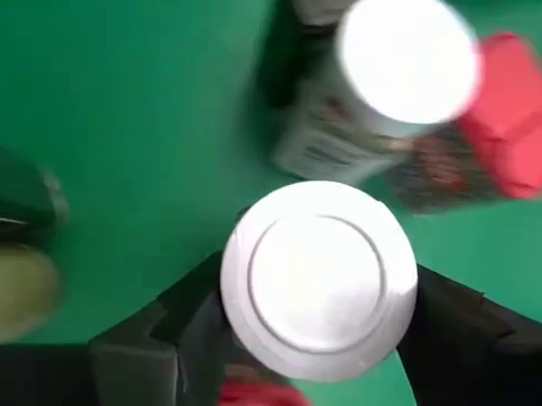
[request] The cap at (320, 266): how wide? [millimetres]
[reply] 44
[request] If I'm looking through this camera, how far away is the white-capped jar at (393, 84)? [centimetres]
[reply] 11.3
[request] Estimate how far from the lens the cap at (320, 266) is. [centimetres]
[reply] 8.2
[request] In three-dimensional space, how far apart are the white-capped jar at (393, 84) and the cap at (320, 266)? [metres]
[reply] 0.065
